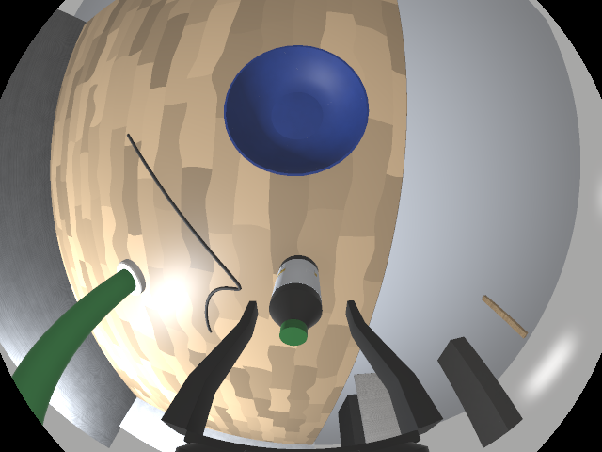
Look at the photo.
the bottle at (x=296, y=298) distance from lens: 8.7 in.
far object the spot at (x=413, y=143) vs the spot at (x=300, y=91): The spot at (x=413, y=143).
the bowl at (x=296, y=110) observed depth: 10.6 in.
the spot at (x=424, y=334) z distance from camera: 55.0 in.
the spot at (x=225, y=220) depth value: 12.6 in.
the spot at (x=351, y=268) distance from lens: 13.2 in.
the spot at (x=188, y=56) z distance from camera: 9.5 in.
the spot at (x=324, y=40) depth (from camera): 9.3 in.
